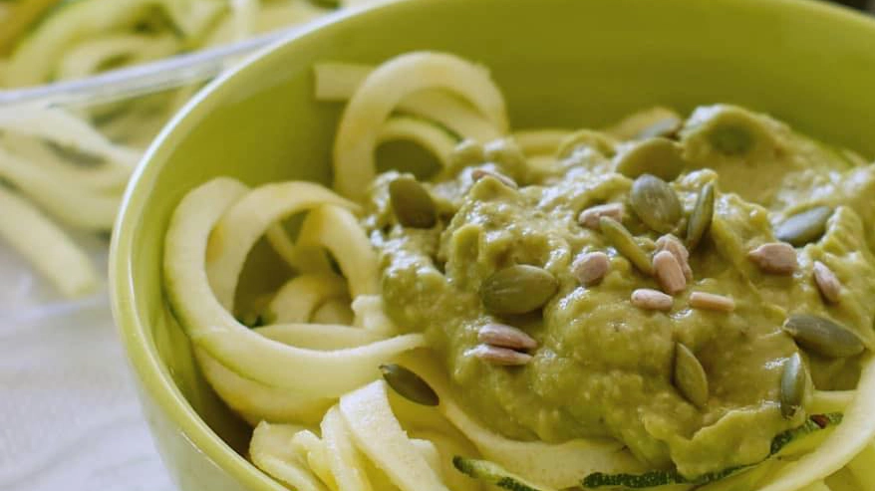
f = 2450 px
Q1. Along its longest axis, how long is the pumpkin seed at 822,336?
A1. approximately 1.2 centimetres

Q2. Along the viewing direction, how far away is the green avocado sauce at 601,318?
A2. approximately 35.0 centimetres

